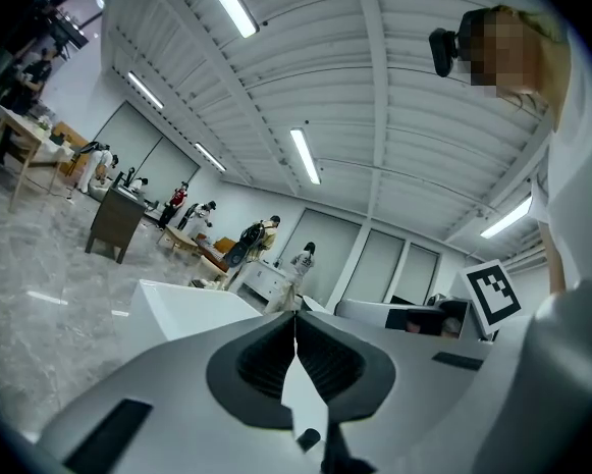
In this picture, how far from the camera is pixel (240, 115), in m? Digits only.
2.369
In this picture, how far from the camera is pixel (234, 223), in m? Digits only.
4.622
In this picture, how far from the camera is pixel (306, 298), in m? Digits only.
2.164
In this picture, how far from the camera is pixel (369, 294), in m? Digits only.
2.958
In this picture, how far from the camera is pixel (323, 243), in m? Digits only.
3.688
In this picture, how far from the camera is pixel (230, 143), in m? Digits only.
3.422
